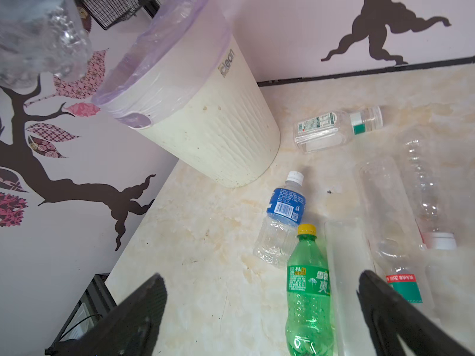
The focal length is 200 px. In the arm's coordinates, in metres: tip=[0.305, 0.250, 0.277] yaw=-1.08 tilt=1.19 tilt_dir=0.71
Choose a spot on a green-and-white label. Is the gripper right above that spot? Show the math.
Green-and-white label: pixel (308, 278)
Going straight down, the gripper lands at: (343, 313)
Gap right in the picture: about -0.035 m
Gap up in the picture: about 0.038 m
Picture right, in the arm's axes = (cos(yaw), sin(yaw)) = (cos(-1.08), sin(-1.08)) = (0.471, -0.882)
Picture up, in the arm's axes = (-sin(yaw), cos(yaw)) = (0.882, 0.471)
Move = gap right * picture right + gap up * picture up = -0.035 * (0.471, -0.882) + 0.038 * (0.882, 0.471) = (0.017, 0.049) m
New position = tip + move = (0.305, 0.250) + (0.017, 0.049) = (0.322, 0.299) m
Length of the move = sqrt(0.017^2 + 0.049^2) = 0.052 m
Lined up (within 0.02 m)? 0.052 >= 0.02, so no
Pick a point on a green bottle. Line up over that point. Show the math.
Green bottle: pixel (308, 325)
Going straight down, the gripper lands at: (343, 313)
Gap right in the picture: about -0.046 m
Gap up in the picture: about -0.009 m
Picture right, in the arm's axes = (cos(yaw), sin(yaw)) = (cos(-1.08), sin(-1.08)) = (0.471, -0.882)
Picture up, in the arm's axes = (-sin(yaw), cos(yaw)) = (0.882, 0.471)
Move = gap right * picture right + gap up * picture up = -0.046 * (0.471, -0.882) + (-0.009) * (0.882, 0.471) = (-0.030, 0.036) m
New position = tip + move = (0.305, 0.250) + (-0.030, 0.036) = (0.275, 0.286) m
Length of the move = sqrt((-0.030)^2 + 0.036^2) = 0.047 m
Lined up before moving (within 0.02 m)? 0.047 >= 0.02, so no
